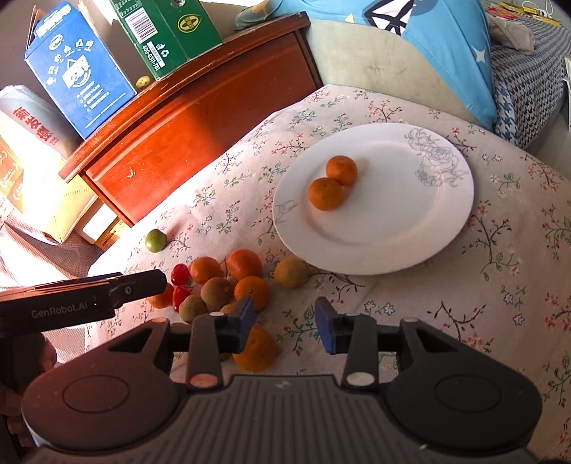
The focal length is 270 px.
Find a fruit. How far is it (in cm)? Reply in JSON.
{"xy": [324, 192], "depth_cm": 24.3}
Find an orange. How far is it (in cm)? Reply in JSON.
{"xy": [342, 170], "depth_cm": 25.1}
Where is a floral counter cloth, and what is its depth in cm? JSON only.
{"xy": [496, 289], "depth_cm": 14.9}
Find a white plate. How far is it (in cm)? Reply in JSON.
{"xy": [409, 202], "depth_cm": 22.1}
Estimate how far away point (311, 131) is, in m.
0.361
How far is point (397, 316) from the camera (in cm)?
17.6
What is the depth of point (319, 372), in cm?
17.2
